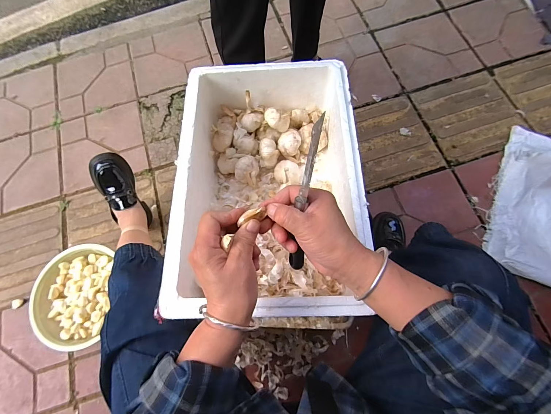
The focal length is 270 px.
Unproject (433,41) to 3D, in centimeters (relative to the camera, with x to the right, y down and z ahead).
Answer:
(59.1, -62.2, 103.1)

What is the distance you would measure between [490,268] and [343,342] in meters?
0.507

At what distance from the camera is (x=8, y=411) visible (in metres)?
0.745

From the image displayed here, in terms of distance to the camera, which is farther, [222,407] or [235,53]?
[235,53]

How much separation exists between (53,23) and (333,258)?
1689 millimetres

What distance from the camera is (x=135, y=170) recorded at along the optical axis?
2.982 ft

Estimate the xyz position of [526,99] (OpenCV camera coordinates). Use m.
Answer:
(0.862, -0.368, 0.943)

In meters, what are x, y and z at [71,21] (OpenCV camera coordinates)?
(-0.924, -0.837, 1.243)

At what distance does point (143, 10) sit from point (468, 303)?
1607 millimetres

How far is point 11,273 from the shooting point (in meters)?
0.848

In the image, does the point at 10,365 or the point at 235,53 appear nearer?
the point at 235,53

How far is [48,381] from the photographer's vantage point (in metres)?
0.751

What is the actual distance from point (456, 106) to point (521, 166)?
0.284 metres

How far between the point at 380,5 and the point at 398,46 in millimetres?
221

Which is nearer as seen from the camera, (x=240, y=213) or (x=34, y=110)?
(x=240, y=213)

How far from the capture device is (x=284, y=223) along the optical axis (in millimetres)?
281

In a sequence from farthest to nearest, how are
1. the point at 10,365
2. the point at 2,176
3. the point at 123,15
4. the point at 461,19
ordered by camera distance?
1. the point at 123,15
2. the point at 461,19
3. the point at 2,176
4. the point at 10,365

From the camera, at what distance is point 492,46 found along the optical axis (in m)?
1.007

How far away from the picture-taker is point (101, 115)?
39.36 inches

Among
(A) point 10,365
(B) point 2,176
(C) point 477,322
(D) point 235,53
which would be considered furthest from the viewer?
(B) point 2,176

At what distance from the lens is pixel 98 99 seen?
40.26 inches

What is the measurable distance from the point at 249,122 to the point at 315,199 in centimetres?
33.4

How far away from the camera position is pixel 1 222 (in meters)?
0.898
